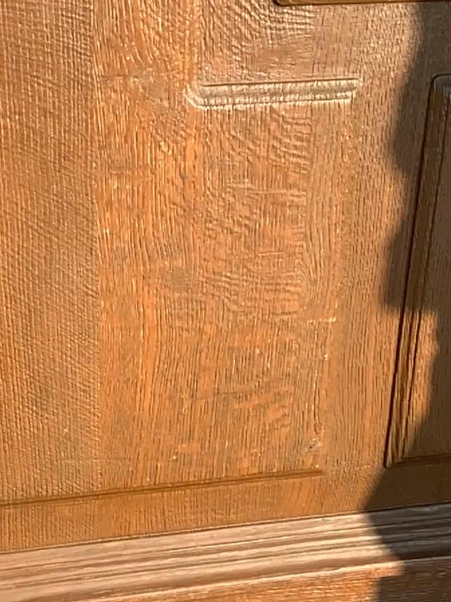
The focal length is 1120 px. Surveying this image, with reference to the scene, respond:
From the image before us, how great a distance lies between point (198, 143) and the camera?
92cm

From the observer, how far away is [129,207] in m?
0.92

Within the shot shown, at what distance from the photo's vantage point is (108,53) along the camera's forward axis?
87 centimetres

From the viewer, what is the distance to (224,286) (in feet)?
3.18

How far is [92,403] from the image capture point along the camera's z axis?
977mm

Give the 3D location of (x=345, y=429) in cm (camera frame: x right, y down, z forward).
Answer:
(11, 12, 107)

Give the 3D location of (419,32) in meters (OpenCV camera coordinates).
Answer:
(0.16, -0.22, 0.95)

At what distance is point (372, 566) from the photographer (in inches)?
43.3

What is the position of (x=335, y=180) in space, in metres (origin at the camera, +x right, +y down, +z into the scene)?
(0.09, -0.10, 0.96)

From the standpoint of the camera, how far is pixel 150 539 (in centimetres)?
105

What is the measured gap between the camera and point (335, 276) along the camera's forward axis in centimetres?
100

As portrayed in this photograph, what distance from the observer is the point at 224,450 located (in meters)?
1.03
